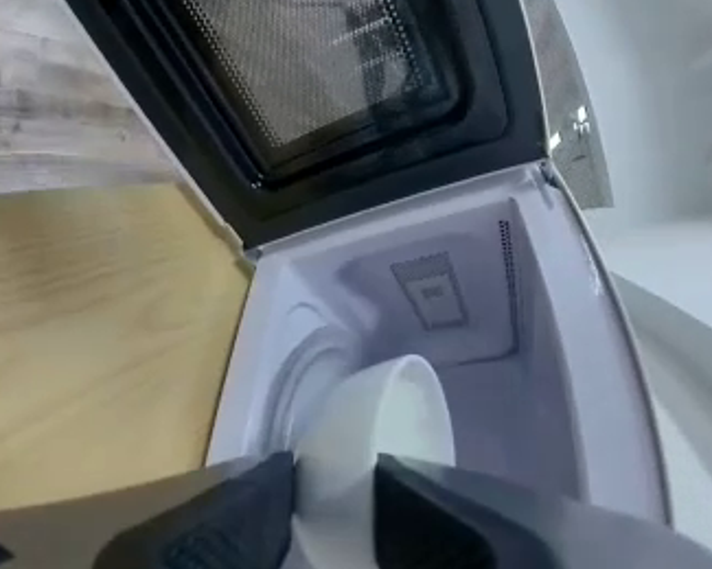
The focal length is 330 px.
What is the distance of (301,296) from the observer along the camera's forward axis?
0.931ft

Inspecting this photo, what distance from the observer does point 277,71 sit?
0.187 meters

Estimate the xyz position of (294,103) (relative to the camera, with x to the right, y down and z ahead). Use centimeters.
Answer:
(-3.9, -12.1, 20.3)

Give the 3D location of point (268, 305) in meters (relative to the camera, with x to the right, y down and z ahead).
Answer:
(-0.066, 0.016, 0.245)

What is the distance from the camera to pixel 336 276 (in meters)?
0.288

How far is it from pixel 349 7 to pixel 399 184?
11.4 cm

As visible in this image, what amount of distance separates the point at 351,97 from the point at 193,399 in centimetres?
23.0

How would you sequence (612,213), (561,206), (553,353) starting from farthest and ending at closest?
(612,213), (561,206), (553,353)

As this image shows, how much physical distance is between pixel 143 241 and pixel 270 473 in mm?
182

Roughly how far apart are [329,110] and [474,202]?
0.370 ft

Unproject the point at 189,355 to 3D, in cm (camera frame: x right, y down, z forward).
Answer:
(-11.8, 5.1, 21.6)

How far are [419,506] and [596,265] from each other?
144 mm

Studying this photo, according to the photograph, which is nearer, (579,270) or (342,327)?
(579,270)

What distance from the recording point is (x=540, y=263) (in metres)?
0.168

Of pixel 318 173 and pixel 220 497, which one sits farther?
pixel 318 173

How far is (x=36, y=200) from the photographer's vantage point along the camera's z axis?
136mm

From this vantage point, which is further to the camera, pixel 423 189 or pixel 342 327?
pixel 342 327

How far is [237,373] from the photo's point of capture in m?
0.217

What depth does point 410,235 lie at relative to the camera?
0.239 m

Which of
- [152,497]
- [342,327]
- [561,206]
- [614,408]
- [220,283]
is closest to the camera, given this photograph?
[152,497]

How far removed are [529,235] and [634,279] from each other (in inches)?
54.22

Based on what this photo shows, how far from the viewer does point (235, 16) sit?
162 millimetres

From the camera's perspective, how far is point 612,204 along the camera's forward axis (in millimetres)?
2406
